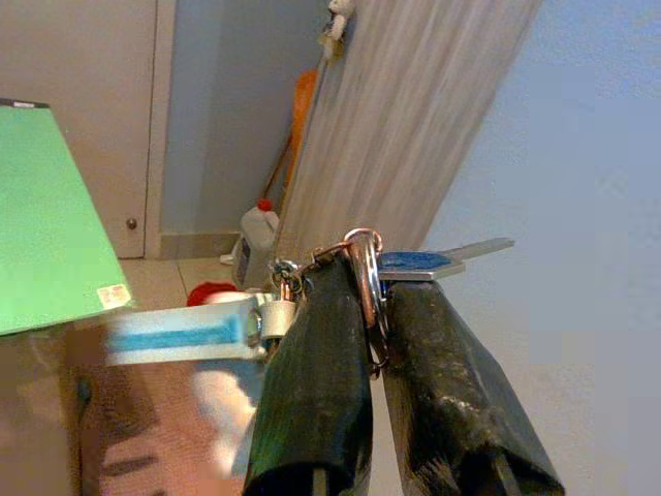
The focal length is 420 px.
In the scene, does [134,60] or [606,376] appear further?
[134,60]

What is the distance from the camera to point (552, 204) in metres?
0.431

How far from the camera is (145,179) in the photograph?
1107mm

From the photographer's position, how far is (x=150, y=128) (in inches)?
40.88

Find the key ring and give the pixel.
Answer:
[364, 278]

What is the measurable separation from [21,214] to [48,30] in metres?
0.622

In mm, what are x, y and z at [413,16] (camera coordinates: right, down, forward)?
(126, -338, 612)

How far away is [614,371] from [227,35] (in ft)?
3.290

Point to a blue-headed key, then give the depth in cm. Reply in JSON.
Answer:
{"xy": [429, 261], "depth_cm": 9.0}

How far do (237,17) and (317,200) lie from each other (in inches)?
19.49

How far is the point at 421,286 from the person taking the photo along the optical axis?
8.1cm

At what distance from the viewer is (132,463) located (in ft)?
2.826

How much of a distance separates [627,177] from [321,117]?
1.925 feet

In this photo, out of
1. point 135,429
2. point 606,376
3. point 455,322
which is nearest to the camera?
point 455,322

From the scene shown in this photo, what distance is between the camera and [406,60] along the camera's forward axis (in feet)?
2.063

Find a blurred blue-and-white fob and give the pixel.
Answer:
(185,333)

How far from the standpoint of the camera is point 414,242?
2.083 feet

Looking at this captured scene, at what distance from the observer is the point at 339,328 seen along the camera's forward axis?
0.068 metres

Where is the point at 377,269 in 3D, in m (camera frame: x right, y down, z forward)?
(0.010, 0.005, 0.085)

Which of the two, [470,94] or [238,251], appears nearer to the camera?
[470,94]
